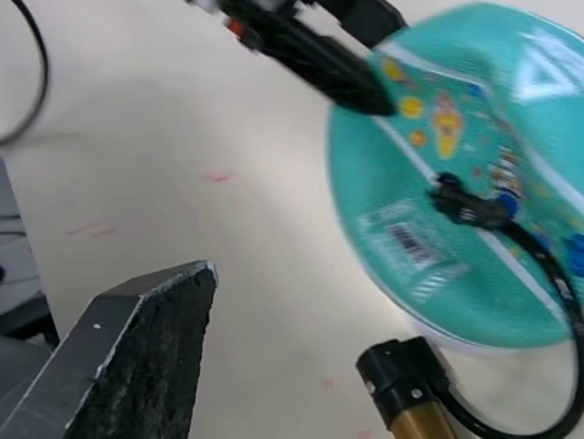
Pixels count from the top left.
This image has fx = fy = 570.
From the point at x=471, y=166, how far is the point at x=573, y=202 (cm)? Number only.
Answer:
6.1
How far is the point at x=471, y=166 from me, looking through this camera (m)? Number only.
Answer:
0.283
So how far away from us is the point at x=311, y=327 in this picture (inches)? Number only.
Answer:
13.2
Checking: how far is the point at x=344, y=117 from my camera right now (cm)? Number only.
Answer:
31.1
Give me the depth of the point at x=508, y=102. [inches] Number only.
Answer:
9.9
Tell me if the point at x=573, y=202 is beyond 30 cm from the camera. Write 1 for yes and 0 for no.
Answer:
0
